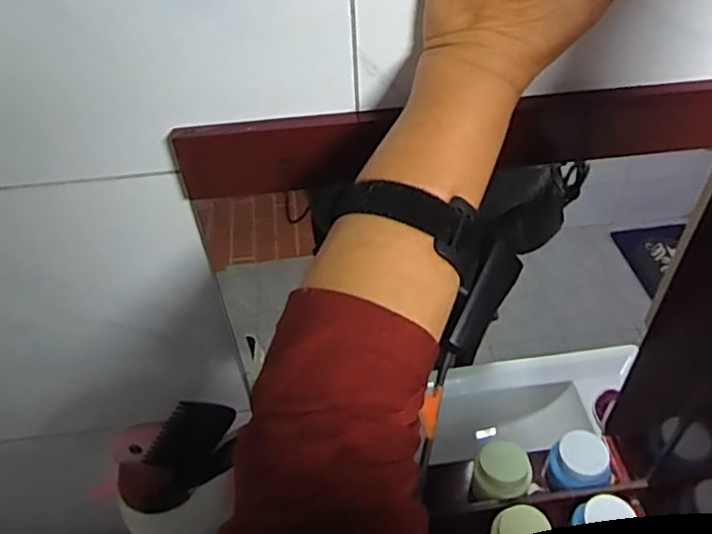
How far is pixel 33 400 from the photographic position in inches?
49.12

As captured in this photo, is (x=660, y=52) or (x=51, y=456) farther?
(x=51, y=456)

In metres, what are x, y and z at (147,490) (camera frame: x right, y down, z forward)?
(-0.227, 0.244, 0.693)

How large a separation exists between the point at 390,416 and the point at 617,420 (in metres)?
0.85

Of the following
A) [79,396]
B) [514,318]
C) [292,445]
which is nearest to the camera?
[292,445]

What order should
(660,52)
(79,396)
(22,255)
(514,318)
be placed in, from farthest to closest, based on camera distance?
(514,318)
(79,396)
(22,255)
(660,52)

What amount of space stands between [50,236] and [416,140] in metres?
1.16

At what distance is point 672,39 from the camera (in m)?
0.39

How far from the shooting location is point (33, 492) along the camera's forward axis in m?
1.25

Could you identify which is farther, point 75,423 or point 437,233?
point 75,423

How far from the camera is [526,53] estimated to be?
0.33 m

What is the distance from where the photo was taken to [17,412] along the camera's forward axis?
3.960 ft

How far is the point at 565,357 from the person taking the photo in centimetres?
146.1

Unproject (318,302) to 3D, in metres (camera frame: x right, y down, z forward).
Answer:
(-0.017, 0.016, 0.287)

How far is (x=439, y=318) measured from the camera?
0.31 meters

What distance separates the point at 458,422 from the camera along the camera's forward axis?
1617mm

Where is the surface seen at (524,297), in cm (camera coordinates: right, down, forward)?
(73.6, 13.3, 270.3)

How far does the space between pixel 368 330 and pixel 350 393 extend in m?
0.03

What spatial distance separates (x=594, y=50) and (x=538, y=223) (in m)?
0.57

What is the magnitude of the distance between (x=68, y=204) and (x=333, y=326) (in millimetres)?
1235

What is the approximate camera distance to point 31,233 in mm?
1244

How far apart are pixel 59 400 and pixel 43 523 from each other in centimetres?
23.8

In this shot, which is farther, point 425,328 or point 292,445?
point 425,328
